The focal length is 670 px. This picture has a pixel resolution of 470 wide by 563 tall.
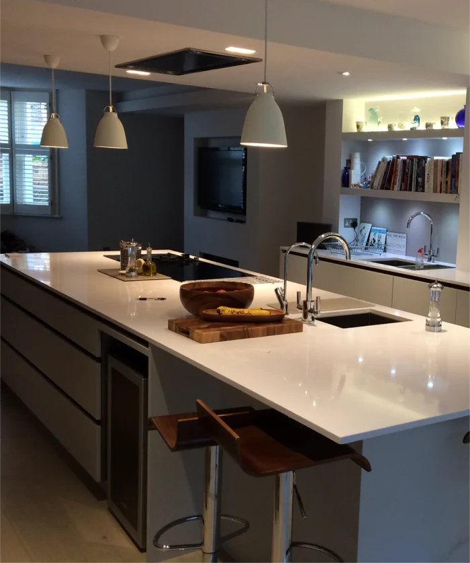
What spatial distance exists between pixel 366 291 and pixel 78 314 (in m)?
2.79

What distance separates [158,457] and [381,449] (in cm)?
102

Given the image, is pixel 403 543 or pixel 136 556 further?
pixel 136 556

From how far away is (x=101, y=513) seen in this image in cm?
309

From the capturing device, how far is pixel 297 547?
2.18 meters

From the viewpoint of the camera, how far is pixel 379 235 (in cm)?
624

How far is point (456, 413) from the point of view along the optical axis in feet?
6.08

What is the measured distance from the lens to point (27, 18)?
3.26 meters

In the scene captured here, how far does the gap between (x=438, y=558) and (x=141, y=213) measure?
26.9 ft

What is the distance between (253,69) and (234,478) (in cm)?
285

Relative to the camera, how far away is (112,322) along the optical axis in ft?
9.48

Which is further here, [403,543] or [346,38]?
[346,38]

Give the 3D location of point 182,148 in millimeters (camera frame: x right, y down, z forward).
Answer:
(-804, -2022, 10203)

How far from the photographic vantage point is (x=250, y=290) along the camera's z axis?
3.00 meters

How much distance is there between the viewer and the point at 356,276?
17.9ft

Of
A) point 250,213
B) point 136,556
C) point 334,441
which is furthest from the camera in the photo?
point 250,213

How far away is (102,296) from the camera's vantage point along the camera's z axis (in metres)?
3.38

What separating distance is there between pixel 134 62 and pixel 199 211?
200 inches

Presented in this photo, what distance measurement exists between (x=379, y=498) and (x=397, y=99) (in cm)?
464

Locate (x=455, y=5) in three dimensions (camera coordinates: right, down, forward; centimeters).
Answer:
(125, -156, 379)

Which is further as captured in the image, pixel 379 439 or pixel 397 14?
pixel 397 14

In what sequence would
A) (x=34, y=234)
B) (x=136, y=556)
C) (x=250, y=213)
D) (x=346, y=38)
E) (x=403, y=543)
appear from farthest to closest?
1. (x=34, y=234)
2. (x=250, y=213)
3. (x=346, y=38)
4. (x=136, y=556)
5. (x=403, y=543)

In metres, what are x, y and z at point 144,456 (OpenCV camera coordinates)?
(-0.37, 0.71, 2.71)
